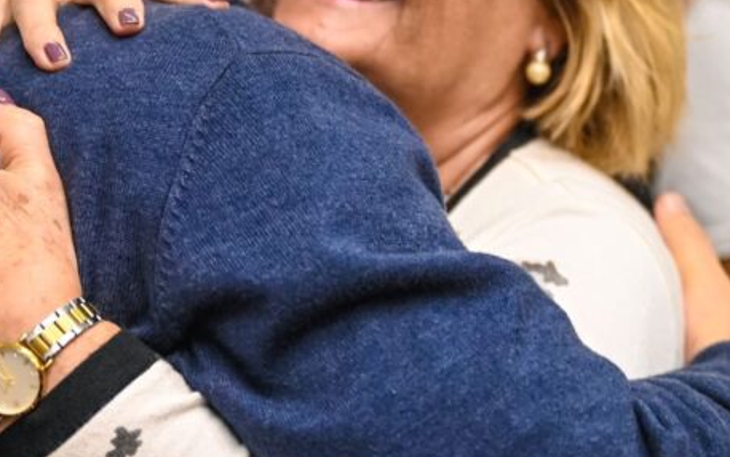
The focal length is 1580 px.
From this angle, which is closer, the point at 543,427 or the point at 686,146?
the point at 543,427

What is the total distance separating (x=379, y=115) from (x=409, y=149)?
0.11 ft

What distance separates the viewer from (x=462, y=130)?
170cm

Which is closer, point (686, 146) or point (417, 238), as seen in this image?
point (417, 238)

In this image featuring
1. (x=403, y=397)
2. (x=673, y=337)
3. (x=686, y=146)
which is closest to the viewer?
(x=403, y=397)

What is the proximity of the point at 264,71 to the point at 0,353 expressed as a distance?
0.90ft

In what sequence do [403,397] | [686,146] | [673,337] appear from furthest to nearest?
[686,146] > [673,337] > [403,397]

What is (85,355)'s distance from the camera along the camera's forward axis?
108 centimetres

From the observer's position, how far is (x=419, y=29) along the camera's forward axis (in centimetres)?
163

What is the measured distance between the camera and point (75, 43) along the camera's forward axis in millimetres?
1195

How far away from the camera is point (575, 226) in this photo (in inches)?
55.9

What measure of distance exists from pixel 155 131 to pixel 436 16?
1.93 ft

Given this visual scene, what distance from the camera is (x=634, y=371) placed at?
133cm

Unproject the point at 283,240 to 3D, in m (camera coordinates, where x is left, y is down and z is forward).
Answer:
(0.06, 0.01, 1.07)

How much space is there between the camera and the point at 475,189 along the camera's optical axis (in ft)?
5.13

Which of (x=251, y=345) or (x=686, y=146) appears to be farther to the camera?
(x=686, y=146)

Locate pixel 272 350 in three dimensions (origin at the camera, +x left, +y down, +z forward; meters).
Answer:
(0.06, 0.08, 1.08)

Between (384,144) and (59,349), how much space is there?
0.27 m

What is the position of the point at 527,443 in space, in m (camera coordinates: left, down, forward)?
(-0.11, 0.14, 1.06)

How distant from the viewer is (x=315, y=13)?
164cm

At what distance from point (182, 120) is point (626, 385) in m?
0.36

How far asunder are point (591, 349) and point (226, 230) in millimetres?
323

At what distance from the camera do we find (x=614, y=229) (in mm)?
1440
